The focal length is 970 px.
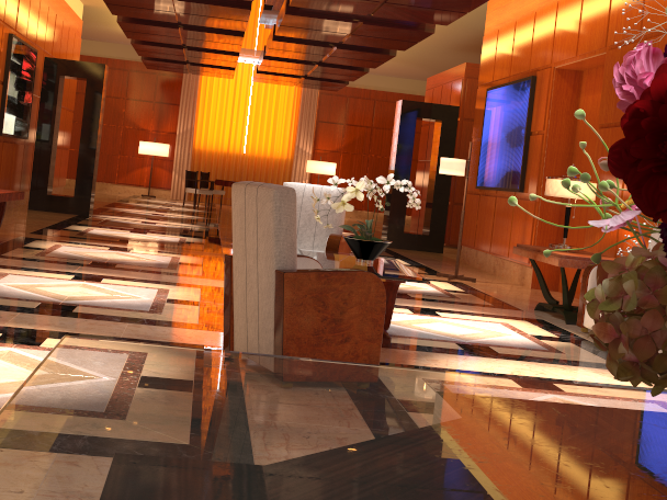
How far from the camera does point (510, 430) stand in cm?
116

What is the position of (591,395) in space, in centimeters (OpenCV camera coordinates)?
(37, 21, 144)

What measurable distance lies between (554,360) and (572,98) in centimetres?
581

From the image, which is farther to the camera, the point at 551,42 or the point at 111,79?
the point at 111,79

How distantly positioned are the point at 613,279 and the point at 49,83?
51.3 ft

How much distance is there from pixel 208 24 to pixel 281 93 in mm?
12093

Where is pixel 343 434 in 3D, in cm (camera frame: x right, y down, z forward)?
(1, 20, 105)

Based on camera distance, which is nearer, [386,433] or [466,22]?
[386,433]

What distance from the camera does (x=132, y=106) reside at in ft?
88.3

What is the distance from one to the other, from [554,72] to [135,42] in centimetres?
1005

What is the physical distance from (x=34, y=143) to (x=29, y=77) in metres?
1.72

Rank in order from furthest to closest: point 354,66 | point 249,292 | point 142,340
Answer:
point 354,66 → point 142,340 → point 249,292

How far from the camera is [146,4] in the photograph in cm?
1397

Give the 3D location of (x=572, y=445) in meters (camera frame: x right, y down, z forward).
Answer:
(0.27, 0.22, 1.13)

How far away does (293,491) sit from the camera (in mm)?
845

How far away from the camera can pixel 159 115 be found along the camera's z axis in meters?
27.0

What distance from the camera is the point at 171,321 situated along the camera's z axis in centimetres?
624

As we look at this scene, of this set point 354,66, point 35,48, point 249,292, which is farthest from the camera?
point 354,66

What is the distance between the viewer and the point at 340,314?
4.64 m

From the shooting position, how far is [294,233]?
4.59 metres

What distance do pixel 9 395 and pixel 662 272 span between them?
11.8ft

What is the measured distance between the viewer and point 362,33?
14543 millimetres

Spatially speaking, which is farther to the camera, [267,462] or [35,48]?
[35,48]
